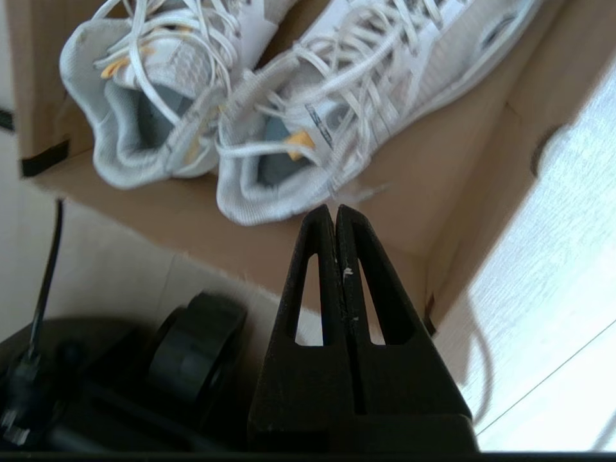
Could you estimate how far pixel (339, 38) is from the camera?
I'd say 0.244 m.
I need the depth offset of pixel (451, 213) relative to pixel (330, 66), please.
Just about 0.103 m.
Can you tell me which is farther away, pixel (179, 200) or pixel (263, 82)?
Pixel (179, 200) is more distant.
Is pixel (249, 261) less than 0.21 m away from where the picture was taken? Answer yes or no.
No.
